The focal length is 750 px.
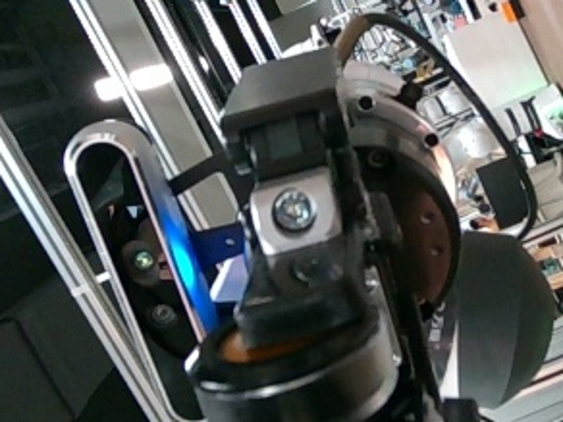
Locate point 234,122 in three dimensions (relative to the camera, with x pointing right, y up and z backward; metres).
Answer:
(-0.009, 0.019, -0.160)

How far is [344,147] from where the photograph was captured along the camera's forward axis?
16.3cm

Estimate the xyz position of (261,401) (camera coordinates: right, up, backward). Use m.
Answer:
(-0.003, -0.030, -0.123)

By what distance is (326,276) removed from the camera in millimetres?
139

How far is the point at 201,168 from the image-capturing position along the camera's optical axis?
0.886 feet

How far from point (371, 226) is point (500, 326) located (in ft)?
0.806

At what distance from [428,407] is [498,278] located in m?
0.261

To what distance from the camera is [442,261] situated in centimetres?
25.0

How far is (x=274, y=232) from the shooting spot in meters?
0.147

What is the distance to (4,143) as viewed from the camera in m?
1.439

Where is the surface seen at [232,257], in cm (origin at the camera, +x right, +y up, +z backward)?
(-1.7, -1.7, -28.8)

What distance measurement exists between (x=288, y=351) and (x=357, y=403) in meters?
0.015

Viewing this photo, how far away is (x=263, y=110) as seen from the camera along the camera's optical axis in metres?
0.161

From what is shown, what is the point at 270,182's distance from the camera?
15.3 cm

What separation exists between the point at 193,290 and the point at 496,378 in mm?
198

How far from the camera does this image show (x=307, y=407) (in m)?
0.123

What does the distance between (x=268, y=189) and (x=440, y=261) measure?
116mm
